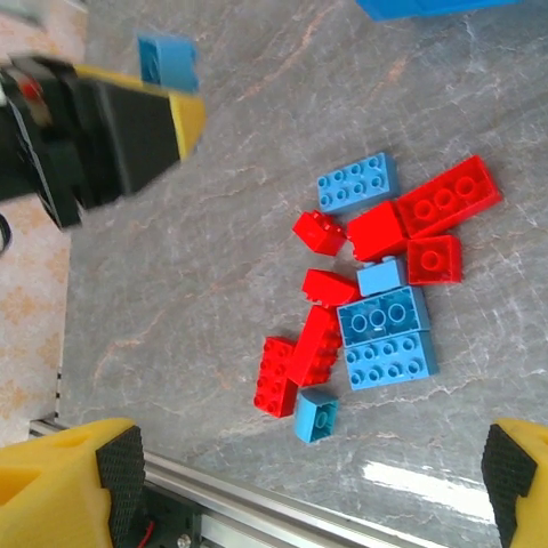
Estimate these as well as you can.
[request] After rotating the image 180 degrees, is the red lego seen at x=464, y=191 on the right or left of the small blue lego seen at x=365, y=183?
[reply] Left.
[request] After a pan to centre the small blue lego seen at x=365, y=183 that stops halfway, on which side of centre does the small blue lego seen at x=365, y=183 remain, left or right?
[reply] Right.
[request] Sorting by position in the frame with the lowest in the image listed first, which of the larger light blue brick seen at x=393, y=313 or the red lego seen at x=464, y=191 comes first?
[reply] The larger light blue brick.
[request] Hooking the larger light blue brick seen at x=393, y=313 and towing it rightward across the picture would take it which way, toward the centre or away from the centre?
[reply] Away from the centre.
